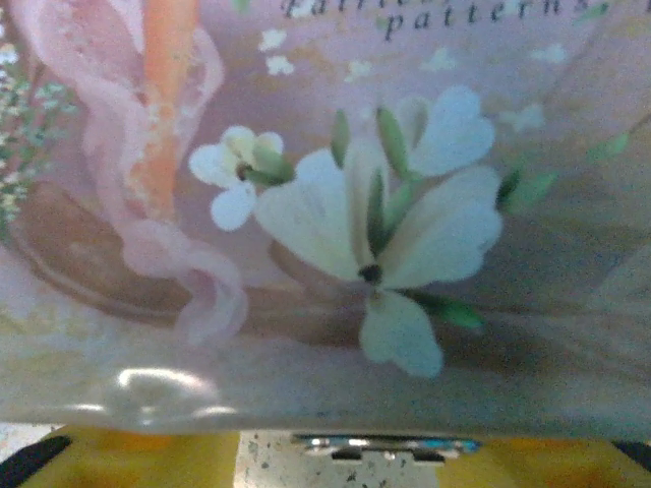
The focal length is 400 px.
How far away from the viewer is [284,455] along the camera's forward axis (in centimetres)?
11.9

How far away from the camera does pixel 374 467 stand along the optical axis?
0.379 ft
